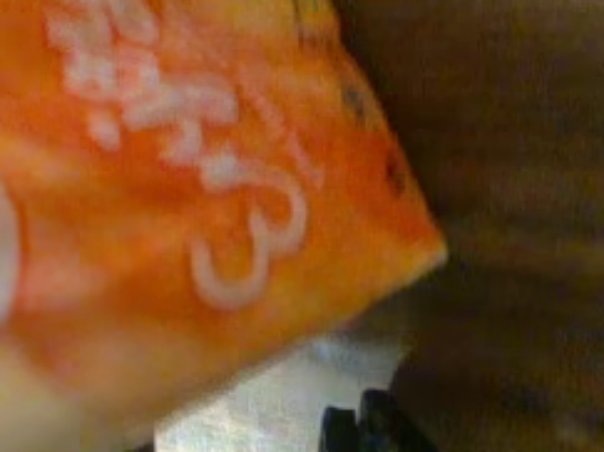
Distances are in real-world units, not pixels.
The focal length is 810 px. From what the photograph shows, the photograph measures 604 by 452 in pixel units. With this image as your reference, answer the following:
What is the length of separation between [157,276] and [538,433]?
51 millimetres

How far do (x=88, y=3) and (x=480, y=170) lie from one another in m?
0.045

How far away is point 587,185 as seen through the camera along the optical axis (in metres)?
0.082

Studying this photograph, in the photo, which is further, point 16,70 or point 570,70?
point 570,70

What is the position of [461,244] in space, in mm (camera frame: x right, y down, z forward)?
(17, 2, 91)

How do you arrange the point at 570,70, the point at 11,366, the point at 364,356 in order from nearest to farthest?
the point at 11,366 < the point at 570,70 < the point at 364,356

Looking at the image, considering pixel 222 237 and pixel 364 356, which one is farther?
pixel 364 356

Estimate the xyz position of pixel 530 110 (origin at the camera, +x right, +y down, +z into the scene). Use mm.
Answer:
(23, -12, 83)

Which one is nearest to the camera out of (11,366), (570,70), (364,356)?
(11,366)

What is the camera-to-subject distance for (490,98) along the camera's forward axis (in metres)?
0.085

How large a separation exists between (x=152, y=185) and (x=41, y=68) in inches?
0.48

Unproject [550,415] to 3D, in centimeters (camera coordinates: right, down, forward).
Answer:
(2.6, 2.0, 9.1)

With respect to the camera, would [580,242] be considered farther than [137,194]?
Yes

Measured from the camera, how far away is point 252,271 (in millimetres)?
66

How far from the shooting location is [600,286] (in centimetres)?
8.4

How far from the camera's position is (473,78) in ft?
0.279

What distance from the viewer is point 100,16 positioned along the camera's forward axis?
0.062m

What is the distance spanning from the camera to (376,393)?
3.75 inches

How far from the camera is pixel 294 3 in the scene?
80 mm

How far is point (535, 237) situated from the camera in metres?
0.086

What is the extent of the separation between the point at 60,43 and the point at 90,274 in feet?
0.058

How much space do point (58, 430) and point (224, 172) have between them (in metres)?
0.023

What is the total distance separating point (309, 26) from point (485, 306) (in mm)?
36
